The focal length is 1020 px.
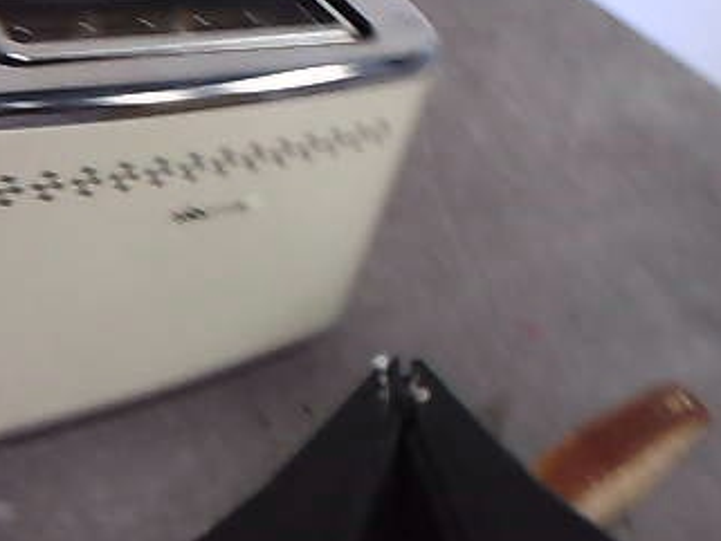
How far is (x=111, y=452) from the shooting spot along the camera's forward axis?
1.481 feet

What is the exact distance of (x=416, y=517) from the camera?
110 millimetres

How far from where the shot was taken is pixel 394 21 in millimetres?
429

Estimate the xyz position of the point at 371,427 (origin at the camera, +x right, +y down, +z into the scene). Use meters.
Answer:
(0.001, 0.017, 0.111)

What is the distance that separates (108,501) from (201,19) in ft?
0.659

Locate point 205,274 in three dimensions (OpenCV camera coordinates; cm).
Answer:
(-6.2, 0.2, 41.2)

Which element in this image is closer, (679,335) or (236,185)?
(236,185)

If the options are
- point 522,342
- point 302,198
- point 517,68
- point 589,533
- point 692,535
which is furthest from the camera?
point 517,68

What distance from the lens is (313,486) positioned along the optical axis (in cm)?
9.8

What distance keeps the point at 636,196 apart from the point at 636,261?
0.282 ft

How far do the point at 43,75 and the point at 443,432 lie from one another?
25.7 cm

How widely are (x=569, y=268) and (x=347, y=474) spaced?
1.878 feet

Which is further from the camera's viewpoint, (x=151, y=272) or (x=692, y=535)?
(x=692, y=535)

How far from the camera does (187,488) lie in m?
0.448

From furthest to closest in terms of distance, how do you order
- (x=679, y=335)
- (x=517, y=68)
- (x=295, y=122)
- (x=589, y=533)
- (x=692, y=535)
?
(x=517, y=68)
(x=679, y=335)
(x=692, y=535)
(x=295, y=122)
(x=589, y=533)

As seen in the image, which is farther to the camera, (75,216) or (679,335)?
(679,335)

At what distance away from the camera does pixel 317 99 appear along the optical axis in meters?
0.379

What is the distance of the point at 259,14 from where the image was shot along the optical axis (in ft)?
1.341

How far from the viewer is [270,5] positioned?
1.374 feet

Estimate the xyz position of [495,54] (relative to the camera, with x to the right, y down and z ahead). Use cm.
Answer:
(11.7, -18.7, 86.9)

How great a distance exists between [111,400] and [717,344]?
381mm

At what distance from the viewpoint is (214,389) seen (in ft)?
1.616

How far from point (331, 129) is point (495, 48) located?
1.712 ft
